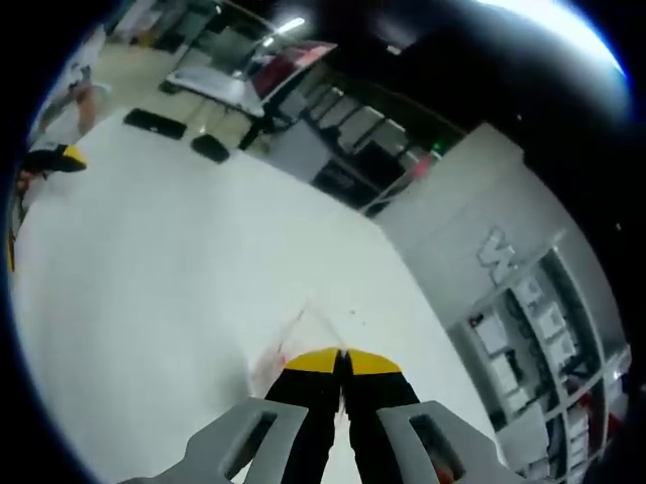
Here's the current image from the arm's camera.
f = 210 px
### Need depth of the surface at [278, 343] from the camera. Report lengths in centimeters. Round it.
25

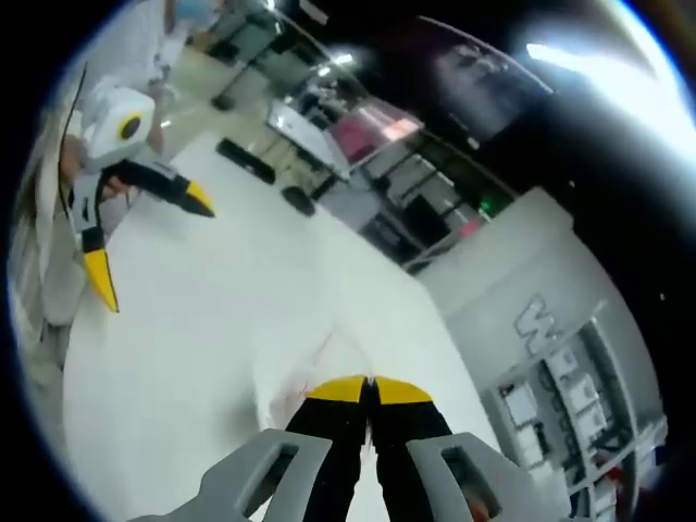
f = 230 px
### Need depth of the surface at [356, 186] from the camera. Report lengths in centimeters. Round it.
239

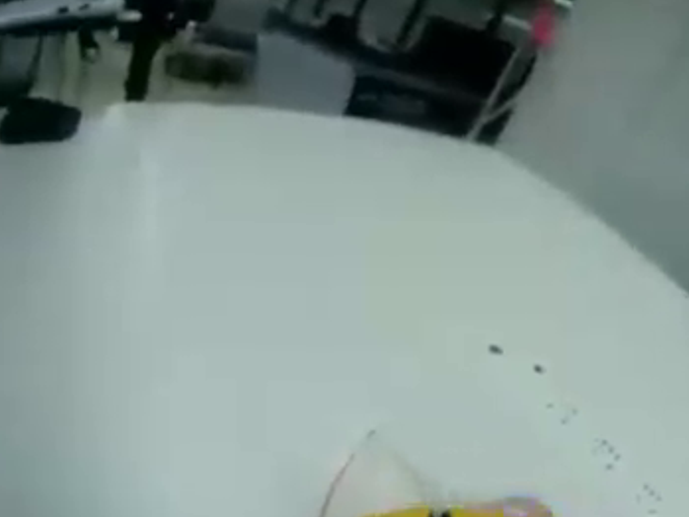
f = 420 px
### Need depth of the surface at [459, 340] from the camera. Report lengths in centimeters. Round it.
26

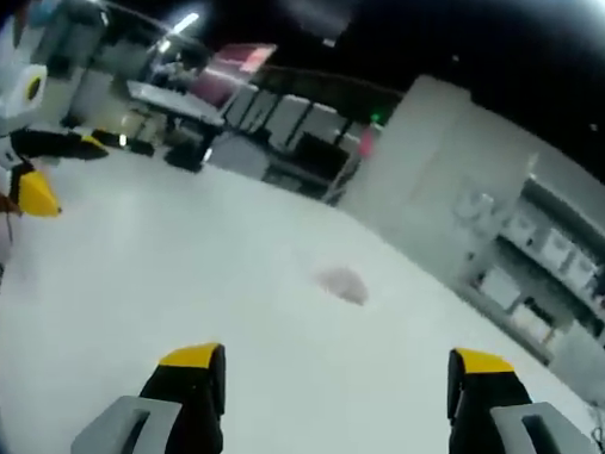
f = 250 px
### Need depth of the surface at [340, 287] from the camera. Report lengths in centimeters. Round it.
41

